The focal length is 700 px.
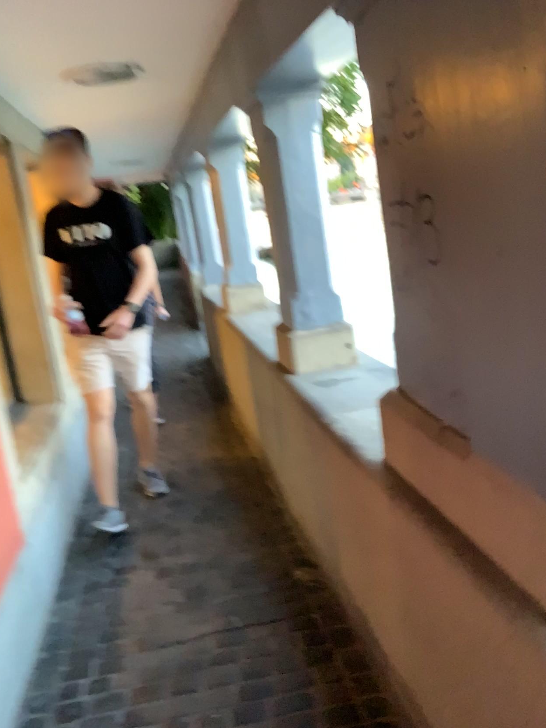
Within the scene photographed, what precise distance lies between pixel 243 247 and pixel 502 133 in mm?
3646

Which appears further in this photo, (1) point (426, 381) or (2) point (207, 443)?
(2) point (207, 443)

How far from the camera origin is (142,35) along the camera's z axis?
276 centimetres

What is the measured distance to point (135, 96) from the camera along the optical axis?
395 centimetres

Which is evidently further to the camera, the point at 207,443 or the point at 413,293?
the point at 207,443

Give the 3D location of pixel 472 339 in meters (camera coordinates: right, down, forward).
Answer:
(0.35, -0.04, 1.23)

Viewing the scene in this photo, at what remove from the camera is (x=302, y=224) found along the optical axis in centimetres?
279

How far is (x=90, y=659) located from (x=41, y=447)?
3.77 feet

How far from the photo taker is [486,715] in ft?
4.32

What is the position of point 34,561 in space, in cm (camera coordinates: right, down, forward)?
(-87, 72, 256)

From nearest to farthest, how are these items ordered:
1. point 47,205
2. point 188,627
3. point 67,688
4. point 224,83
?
point 67,688 < point 188,627 < point 224,83 < point 47,205

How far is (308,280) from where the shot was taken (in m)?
2.85

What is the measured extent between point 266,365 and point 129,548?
102 cm

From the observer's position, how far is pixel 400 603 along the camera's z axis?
1705 millimetres

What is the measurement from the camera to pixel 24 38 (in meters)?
2.58

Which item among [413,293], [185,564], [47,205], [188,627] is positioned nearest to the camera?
[413,293]

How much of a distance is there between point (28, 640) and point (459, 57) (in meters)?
2.17

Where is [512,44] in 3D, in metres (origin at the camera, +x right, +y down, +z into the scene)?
(0.32, -0.42, 0.92)

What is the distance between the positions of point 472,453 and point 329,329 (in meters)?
1.58

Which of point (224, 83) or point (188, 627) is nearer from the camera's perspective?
point (188, 627)

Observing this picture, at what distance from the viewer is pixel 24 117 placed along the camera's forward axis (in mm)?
3630

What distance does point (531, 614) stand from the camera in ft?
3.69

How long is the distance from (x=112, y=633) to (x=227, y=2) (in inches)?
89.6
